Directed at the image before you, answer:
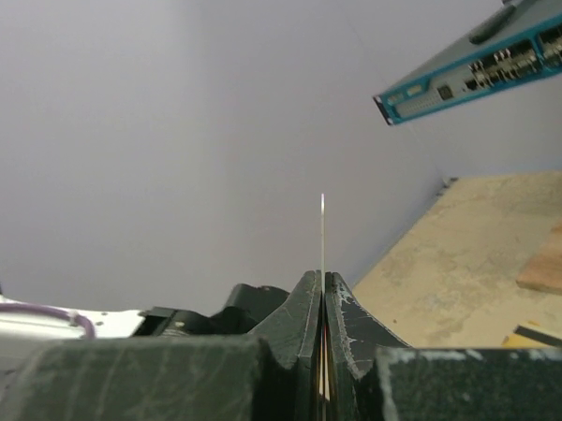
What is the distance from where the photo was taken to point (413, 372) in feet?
0.101

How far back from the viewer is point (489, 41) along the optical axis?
340 mm

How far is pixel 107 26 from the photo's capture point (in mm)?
756

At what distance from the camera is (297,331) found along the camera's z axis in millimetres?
87

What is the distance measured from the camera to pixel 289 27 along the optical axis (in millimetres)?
860

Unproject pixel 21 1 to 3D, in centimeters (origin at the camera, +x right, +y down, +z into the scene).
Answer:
(-42.3, -34.3, 71.7)

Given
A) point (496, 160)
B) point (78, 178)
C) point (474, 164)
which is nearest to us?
point (78, 178)

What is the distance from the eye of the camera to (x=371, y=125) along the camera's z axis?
92.0cm

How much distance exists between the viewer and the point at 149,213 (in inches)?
30.39

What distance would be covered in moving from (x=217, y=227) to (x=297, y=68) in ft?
1.223

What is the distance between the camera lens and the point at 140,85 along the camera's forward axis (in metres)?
0.771

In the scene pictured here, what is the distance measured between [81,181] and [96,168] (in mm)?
33

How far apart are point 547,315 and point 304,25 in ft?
2.365

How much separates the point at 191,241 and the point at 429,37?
591mm

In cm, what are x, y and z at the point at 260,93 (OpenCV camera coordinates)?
(-3.9, -23.9, 83.9)

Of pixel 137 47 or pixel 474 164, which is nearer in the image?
pixel 137 47

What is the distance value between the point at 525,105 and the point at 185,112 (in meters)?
0.617

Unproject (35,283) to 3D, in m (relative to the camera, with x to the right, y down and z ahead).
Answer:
(-0.402, 0.120, 0.716)

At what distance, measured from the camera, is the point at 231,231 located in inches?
32.22

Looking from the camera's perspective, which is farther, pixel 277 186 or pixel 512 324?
pixel 277 186

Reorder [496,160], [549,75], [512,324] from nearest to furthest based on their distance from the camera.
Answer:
[549,75] → [512,324] → [496,160]

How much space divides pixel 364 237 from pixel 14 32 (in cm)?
74.2

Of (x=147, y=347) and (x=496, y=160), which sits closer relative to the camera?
(x=147, y=347)
